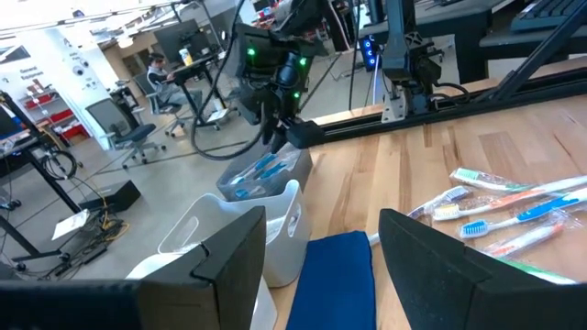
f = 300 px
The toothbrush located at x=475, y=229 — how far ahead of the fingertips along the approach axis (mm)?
203 millimetres

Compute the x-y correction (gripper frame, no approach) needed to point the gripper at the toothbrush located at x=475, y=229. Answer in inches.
right 8 inches, down 5 inches

